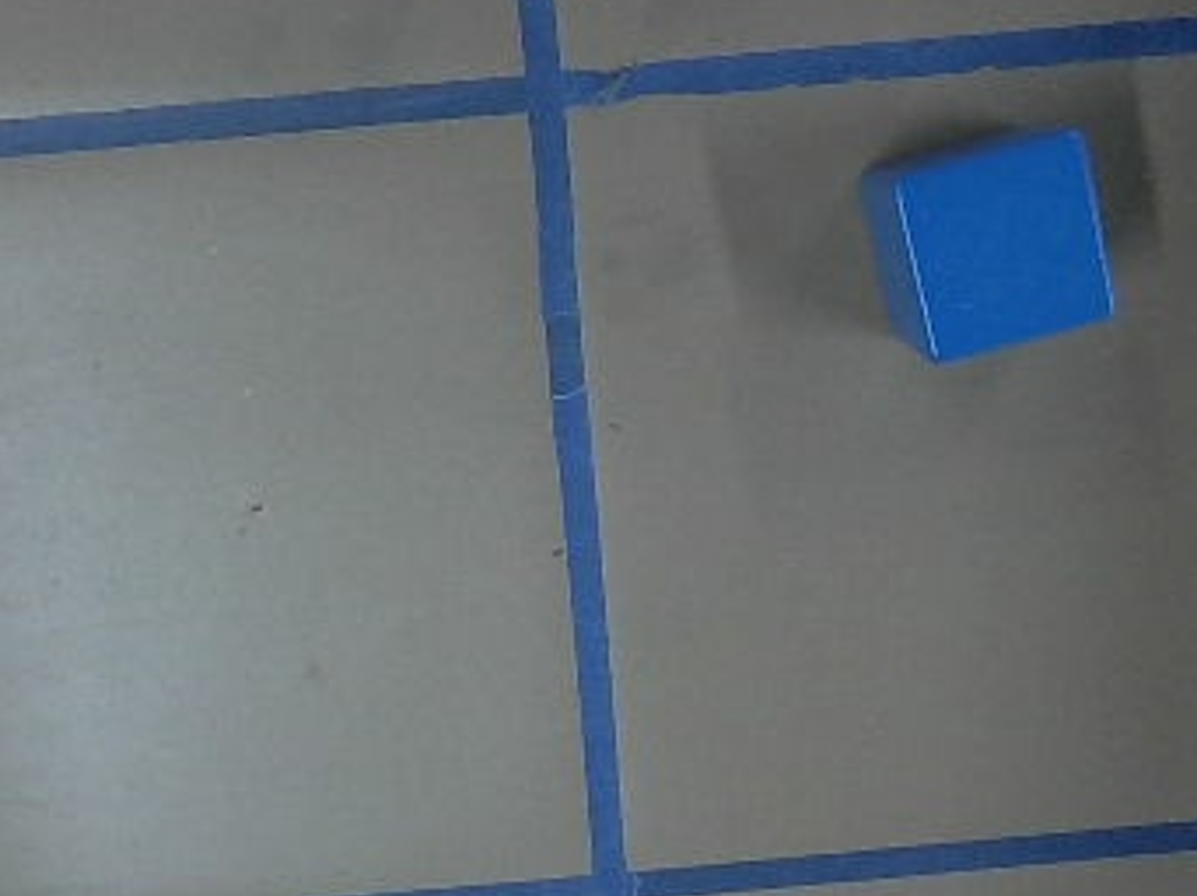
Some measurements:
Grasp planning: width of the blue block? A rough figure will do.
58 millimetres
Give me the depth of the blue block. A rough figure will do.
408 millimetres
